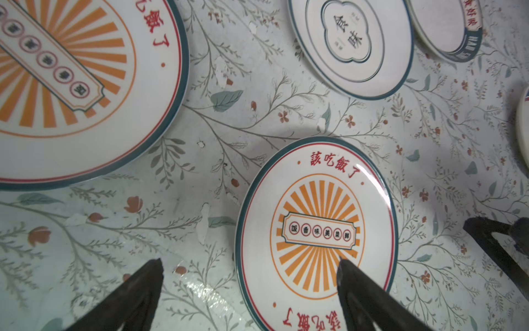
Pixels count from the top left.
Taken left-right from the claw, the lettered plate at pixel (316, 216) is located 6 centimetres right.
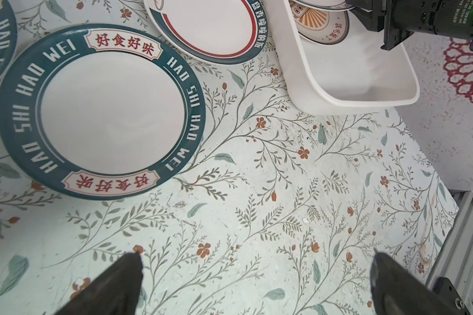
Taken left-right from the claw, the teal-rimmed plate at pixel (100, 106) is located 16 centimetres left.
